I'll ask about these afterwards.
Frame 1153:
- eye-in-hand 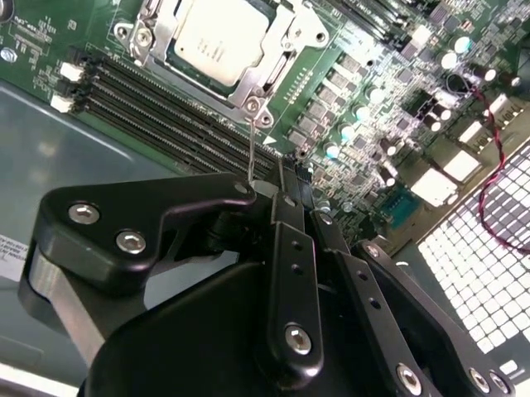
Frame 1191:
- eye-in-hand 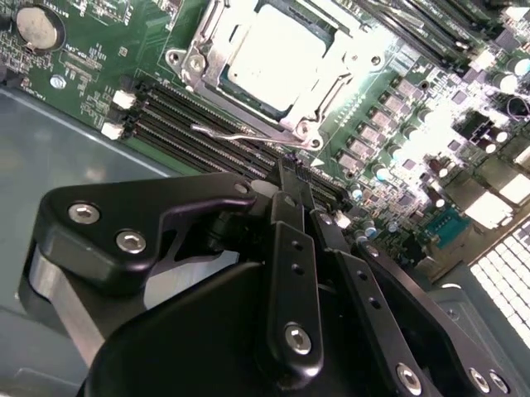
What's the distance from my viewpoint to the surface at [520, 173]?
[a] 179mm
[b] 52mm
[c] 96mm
[a]
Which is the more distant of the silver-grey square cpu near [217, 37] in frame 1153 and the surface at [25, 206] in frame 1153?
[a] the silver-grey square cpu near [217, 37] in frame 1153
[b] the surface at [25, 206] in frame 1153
[a]
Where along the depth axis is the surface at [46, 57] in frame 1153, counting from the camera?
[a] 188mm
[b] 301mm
[a]
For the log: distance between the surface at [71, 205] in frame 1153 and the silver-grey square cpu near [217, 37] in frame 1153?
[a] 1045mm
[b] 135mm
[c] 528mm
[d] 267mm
[b]
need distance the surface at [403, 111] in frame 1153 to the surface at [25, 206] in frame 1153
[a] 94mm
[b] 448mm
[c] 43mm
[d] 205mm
[d]
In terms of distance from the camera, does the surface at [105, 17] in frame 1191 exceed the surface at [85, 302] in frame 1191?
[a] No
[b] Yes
[b]
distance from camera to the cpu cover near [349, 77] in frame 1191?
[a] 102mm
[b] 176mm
[b]
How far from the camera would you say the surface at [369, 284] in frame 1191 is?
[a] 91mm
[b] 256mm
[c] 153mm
[a]
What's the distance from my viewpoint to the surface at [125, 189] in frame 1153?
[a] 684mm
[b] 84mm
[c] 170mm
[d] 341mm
[b]
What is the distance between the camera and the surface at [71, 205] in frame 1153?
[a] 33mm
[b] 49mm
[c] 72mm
[c]
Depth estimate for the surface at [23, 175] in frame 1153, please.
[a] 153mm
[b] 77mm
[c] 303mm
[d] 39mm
[a]
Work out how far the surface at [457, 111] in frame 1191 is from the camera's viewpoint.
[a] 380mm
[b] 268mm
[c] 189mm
[c]
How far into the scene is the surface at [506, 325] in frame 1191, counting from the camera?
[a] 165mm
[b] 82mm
[a]
